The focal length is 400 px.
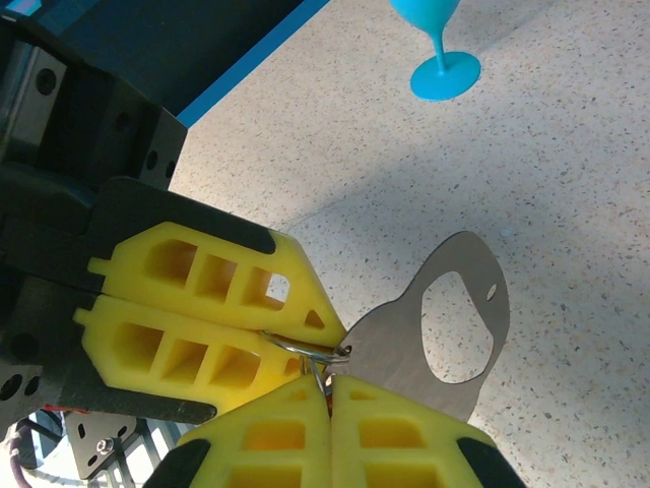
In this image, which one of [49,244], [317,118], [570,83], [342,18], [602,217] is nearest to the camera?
[49,244]

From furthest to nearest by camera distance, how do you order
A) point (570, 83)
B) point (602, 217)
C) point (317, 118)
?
point (317, 118), point (570, 83), point (602, 217)

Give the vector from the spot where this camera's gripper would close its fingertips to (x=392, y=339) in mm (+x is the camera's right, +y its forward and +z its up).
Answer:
(18, 22, 8)

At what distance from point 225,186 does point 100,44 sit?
27.2 cm

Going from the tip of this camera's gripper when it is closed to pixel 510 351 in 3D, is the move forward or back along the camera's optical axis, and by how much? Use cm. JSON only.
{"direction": "forward", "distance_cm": 18.2}

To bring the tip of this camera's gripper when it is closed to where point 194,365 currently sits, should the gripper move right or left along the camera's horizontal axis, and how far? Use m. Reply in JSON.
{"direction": "left", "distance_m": 0.034}

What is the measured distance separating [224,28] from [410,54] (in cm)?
31.5

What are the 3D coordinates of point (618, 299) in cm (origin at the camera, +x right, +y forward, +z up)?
(19.7, 26.6, -3.5)

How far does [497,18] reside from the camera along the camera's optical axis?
1.474 ft

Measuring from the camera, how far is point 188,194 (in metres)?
0.508

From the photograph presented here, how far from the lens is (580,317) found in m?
0.269

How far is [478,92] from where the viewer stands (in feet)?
1.329

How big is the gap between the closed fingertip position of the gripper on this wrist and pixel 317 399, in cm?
1.6

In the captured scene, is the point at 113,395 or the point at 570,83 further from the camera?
the point at 570,83

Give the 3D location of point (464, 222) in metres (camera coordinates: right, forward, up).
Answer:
(0.118, 0.339, 0.022)

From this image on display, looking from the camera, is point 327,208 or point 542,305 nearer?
point 542,305

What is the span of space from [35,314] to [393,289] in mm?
276

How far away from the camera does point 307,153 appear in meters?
0.459

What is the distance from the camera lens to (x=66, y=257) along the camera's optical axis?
0.273 ft

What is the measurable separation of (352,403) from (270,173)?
414 millimetres

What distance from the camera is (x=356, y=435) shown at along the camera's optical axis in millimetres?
65

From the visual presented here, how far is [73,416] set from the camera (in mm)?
383

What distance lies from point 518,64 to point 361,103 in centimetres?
16.9

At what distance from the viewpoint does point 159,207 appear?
8.7cm

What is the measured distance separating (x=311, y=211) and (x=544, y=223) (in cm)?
21.3

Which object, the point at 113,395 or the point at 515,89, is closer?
the point at 113,395

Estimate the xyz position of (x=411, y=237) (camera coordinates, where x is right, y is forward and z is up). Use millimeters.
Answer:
(75, 351, 9)
